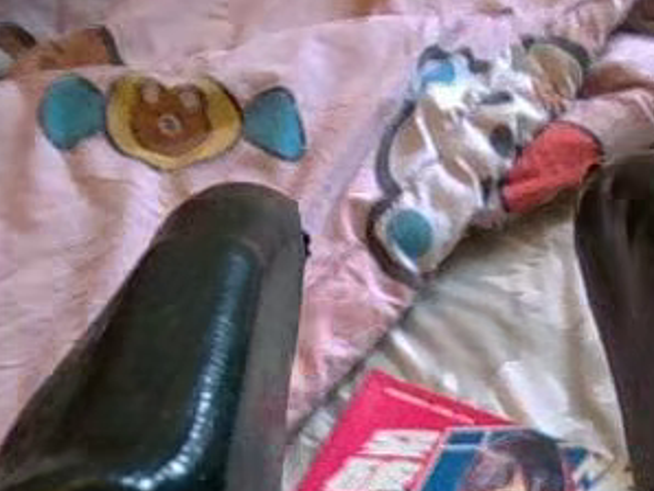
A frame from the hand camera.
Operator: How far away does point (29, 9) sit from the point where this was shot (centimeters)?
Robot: 70.2 centimeters
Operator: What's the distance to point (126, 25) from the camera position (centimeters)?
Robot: 64.5 centimeters
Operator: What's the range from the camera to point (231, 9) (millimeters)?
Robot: 671 millimeters
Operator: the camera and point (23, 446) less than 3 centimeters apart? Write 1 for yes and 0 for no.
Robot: 0
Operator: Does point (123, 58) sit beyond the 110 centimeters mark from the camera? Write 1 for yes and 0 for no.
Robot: 0
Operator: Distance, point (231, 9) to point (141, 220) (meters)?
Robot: 0.239 meters
